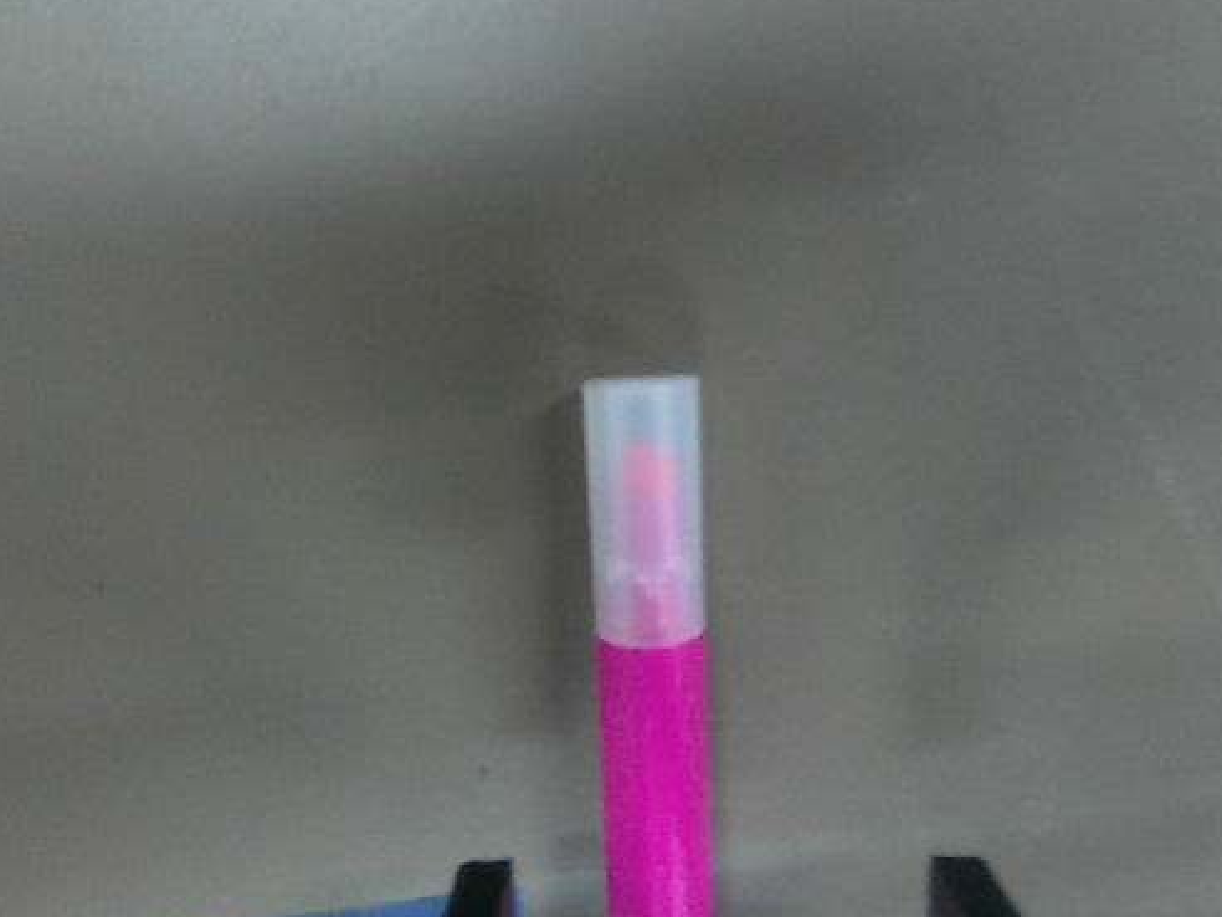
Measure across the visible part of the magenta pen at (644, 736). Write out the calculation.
Physical size: about 1.6 cm
Edges: (602, 738), (706, 735)
Apparent size = sqrt((706 - 602)^2 + (738 - 735)^2) = 104 px
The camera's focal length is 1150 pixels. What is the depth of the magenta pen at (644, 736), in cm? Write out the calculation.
Depth = focal length * physical size / apparent size = 1150 * 1.6 / 104 = 17.7 cm
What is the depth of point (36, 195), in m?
0.172
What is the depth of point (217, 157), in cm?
17.0
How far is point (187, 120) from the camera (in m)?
0.170
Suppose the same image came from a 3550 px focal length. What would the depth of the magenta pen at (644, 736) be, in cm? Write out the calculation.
Depth = focal length * physical size / apparent size = 3550 * 1.6 / 104 = 54.6 cm
